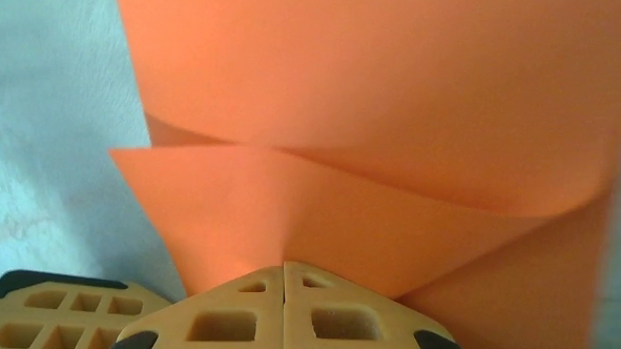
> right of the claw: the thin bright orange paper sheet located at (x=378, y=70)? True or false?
True.
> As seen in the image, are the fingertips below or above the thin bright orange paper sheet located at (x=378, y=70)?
Below.
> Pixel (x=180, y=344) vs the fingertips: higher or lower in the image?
Lower.
